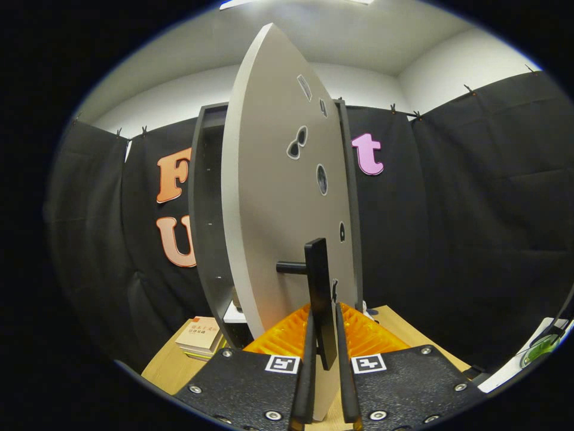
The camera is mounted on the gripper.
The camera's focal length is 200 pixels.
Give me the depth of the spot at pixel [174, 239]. 86.8 centimeters
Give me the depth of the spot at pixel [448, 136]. 67.7 centimeters
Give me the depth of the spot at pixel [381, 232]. 85.9 centimeters
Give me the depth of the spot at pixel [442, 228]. 78.4 centimeters
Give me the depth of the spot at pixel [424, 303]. 82.6 centimeters
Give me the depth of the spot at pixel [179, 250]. 86.5 centimeters
